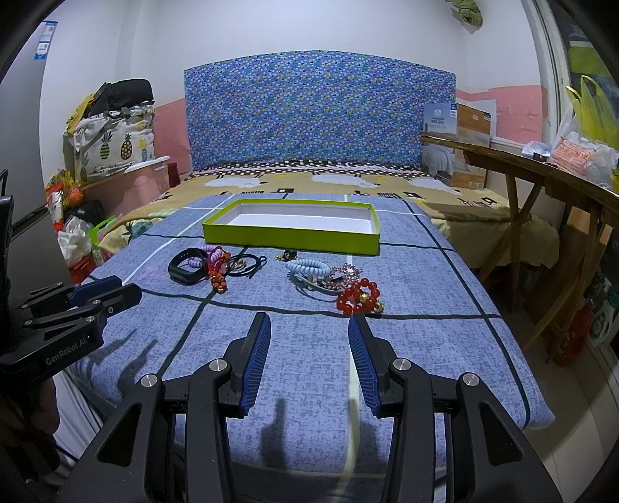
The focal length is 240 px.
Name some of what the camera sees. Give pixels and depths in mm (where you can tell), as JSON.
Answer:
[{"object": "pink crystal brooch", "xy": [342, 272], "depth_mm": 281}, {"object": "small gold-and-black trinket", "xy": [286, 255], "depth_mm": 321}, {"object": "pale-blue spiral hair tie", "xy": [307, 266]}, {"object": "red bead bracelet", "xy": [357, 298]}]

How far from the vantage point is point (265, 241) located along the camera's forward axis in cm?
35.4

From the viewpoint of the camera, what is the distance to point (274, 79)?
48.96 inches

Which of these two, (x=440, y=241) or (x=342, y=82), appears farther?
(x=342, y=82)

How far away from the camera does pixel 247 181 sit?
112.5 cm

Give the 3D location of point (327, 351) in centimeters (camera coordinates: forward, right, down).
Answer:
(19.0, 1.7, 7.7)

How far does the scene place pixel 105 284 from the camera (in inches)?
6.25

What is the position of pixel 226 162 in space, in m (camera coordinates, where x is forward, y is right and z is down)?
(1.540, -0.582, -0.695)

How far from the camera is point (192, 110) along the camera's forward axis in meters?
1.328

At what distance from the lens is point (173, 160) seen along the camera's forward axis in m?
1.490

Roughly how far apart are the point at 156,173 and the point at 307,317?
129.9cm

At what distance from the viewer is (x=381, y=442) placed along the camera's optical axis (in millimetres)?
116

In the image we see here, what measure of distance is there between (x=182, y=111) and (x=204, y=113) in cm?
19.4

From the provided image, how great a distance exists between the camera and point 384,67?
3.835ft

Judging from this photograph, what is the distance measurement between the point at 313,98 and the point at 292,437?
1.678m

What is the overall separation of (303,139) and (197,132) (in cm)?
78.1

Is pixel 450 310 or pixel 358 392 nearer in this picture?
pixel 358 392

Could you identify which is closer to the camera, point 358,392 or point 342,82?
point 358,392
